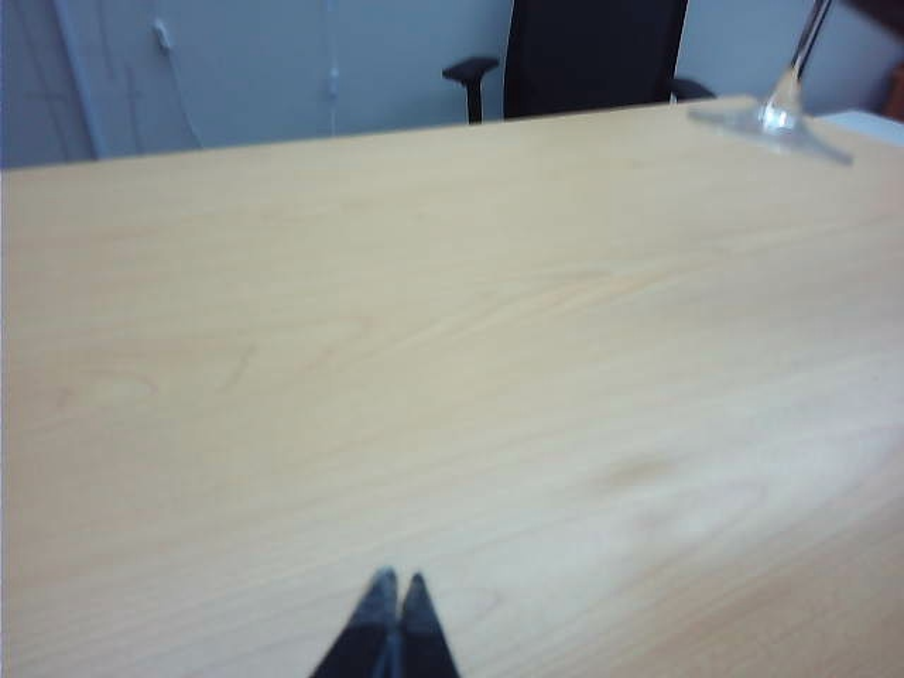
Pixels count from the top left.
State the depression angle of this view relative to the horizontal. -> 34 degrees.
